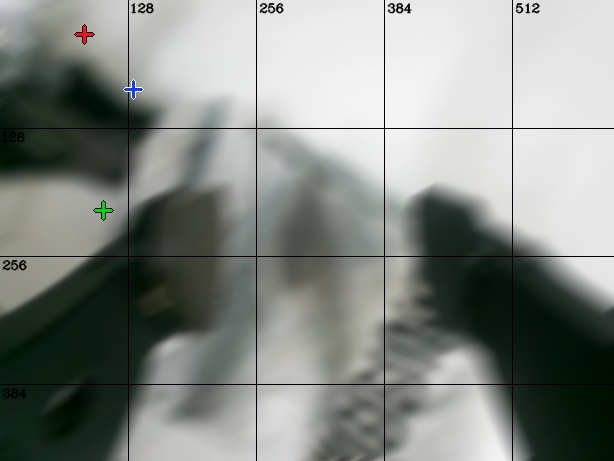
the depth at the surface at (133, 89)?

Around 27.8 centimetres

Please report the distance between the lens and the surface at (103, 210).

Around 27.0 centimetres

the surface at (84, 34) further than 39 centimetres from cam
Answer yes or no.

No

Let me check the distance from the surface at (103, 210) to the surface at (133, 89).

Around 9.7 centimetres

